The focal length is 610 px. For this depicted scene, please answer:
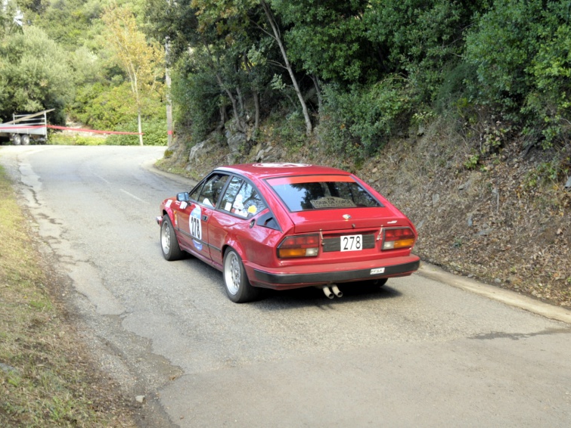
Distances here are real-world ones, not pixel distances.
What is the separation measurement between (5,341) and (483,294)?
519 centimetres

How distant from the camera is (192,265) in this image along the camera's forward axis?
8.81 metres

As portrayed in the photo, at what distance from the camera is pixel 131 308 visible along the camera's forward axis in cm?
676

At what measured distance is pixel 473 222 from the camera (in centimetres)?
951

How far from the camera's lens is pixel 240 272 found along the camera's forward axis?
6.73 m

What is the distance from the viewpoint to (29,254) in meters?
9.09

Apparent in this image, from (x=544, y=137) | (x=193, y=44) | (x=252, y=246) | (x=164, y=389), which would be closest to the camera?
(x=164, y=389)

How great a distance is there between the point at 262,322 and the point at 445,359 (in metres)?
1.90

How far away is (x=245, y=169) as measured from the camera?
7659 mm

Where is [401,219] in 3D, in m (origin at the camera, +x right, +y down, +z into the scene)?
(1.30, 0.06, 6.79)

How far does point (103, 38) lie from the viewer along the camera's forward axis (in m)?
68.7

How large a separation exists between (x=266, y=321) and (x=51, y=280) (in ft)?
10.9

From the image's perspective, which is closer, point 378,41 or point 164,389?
point 164,389

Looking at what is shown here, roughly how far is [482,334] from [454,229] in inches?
161

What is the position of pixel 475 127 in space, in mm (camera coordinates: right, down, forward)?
(3469, -1582, 11105)

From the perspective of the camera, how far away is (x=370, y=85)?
15.0 m

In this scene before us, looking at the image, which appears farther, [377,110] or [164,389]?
[377,110]

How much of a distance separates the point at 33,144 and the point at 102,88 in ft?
60.2

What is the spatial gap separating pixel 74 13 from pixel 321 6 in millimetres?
73521

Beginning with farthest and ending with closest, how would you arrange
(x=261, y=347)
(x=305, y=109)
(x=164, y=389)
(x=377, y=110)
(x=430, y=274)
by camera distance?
(x=305, y=109) → (x=377, y=110) → (x=430, y=274) → (x=261, y=347) → (x=164, y=389)

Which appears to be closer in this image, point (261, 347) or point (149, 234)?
point (261, 347)

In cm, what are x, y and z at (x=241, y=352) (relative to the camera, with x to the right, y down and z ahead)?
(-39, 122, 537)

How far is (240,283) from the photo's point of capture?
672 cm
